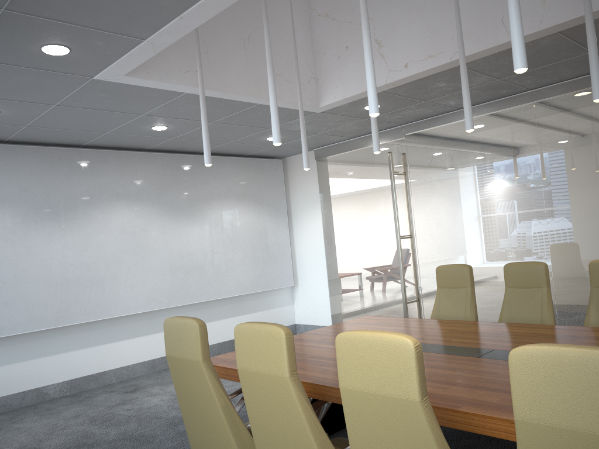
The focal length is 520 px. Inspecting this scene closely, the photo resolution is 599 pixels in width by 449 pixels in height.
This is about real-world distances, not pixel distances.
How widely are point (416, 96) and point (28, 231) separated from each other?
5.35 meters

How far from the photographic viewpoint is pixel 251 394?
2.91 metres

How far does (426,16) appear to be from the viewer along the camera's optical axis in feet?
17.8

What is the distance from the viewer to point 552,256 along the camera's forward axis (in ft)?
22.0

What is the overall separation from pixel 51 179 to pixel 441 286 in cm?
534

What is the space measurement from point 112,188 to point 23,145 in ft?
4.21

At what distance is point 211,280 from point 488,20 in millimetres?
5810

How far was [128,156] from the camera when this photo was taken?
7939 mm

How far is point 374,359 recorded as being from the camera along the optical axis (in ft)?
7.28

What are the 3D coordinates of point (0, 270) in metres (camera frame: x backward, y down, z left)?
(-6.59, 0.59, 3.80)

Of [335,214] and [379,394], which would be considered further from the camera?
[335,214]

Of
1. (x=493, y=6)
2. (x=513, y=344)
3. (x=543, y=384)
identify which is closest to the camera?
(x=543, y=384)

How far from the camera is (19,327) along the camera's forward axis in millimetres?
6681

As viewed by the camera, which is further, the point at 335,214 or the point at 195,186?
the point at 335,214

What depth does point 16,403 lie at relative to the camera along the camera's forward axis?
676 centimetres

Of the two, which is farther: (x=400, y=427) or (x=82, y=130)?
(x=82, y=130)

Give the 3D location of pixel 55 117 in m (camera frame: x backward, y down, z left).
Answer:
(-5.96, -1.23, 2.80)

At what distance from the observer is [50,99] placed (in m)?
5.27

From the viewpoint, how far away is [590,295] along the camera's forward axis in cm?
476

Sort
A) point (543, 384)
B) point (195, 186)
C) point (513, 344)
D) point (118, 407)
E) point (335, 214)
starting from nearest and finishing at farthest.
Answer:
point (543, 384), point (513, 344), point (118, 407), point (195, 186), point (335, 214)

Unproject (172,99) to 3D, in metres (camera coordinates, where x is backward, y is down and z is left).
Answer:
(-5.67, -1.37, 1.38)

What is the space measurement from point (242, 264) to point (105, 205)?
8.69 ft

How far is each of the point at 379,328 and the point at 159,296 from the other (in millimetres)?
4219
